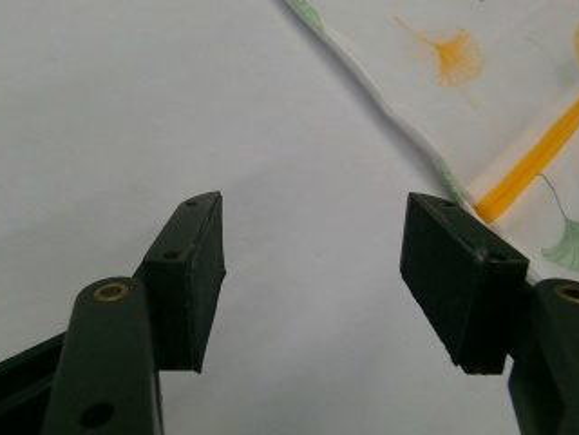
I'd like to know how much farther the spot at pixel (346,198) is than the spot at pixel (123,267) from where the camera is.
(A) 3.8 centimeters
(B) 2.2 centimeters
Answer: (A)
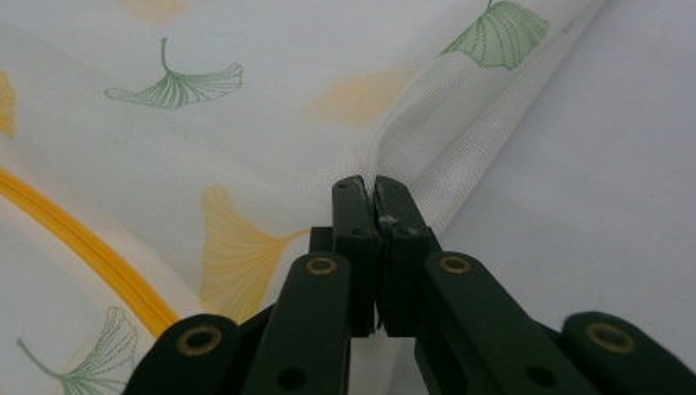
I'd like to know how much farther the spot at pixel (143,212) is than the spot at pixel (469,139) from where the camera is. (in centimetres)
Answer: 2.8 centimeters
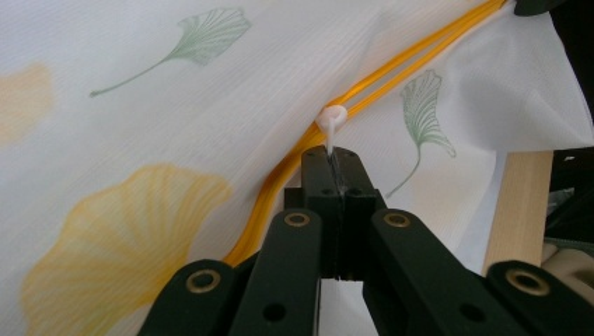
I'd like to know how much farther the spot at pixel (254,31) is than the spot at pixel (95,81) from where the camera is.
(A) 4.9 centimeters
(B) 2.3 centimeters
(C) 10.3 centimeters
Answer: (B)
